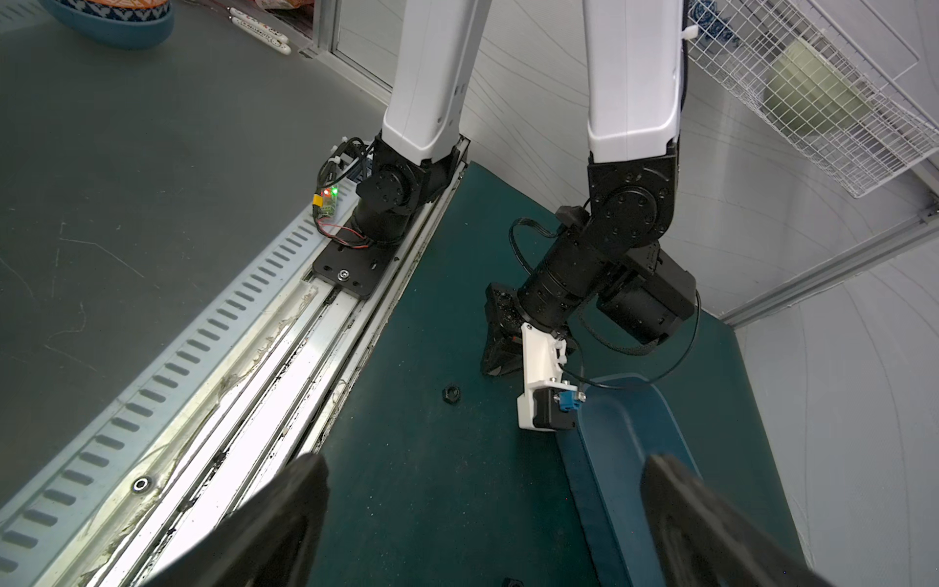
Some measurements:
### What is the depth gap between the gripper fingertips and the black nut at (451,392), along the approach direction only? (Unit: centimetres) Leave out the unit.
23.6

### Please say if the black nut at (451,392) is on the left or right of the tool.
left

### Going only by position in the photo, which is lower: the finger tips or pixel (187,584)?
pixel (187,584)

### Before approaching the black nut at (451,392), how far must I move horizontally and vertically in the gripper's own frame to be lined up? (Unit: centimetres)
left by 3.4 and down by 19.2

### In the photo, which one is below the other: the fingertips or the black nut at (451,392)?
the fingertips

